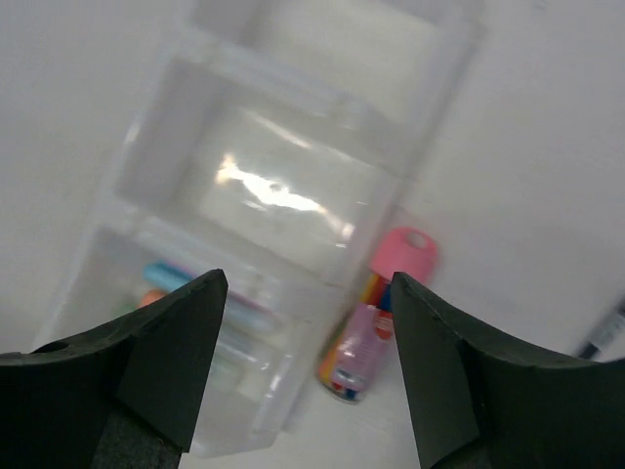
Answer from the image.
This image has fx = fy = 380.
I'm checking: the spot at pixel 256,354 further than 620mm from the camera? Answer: no
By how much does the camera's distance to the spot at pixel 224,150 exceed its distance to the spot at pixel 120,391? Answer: about 245mm
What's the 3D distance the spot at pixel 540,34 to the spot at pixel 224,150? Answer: about 266mm
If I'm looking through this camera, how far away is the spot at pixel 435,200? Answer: about 303mm
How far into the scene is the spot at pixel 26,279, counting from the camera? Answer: about 341mm
